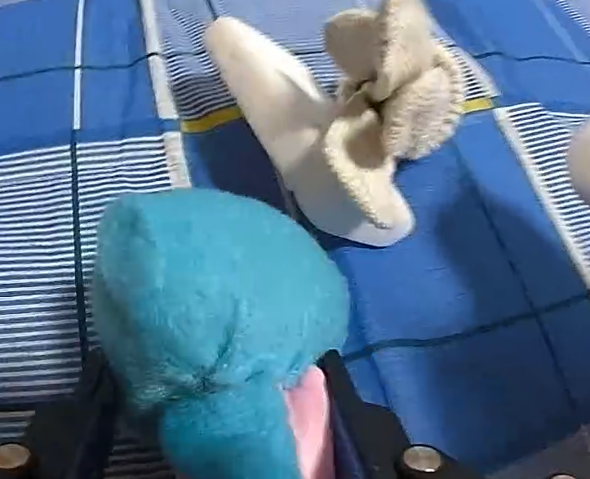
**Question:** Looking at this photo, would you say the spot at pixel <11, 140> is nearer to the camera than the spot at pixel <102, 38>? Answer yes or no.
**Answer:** Yes.

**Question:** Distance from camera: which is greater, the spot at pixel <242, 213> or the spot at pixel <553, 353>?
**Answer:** The spot at pixel <553, 353>.

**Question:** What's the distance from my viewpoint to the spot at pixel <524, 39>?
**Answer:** 30.0 cm.

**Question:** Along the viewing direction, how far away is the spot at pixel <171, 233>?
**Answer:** 9.6 cm.

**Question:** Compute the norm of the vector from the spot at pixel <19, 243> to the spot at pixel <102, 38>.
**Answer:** 12.7 cm.

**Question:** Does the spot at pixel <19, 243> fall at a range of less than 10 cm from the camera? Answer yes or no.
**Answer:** No.

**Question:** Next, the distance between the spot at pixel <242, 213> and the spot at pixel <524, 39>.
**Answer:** 28.9 cm.

